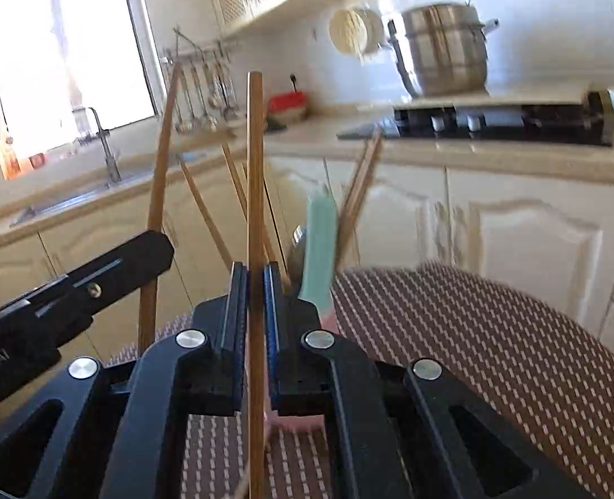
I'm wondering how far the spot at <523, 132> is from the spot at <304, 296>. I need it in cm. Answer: 65.9 centimeters
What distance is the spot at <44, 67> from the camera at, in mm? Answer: 1160 millimeters
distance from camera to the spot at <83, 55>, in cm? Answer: 127.0 centimeters
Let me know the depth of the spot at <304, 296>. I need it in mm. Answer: 255 millimeters
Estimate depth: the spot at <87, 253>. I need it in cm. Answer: 99.0 centimeters
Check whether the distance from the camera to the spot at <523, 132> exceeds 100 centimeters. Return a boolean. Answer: false
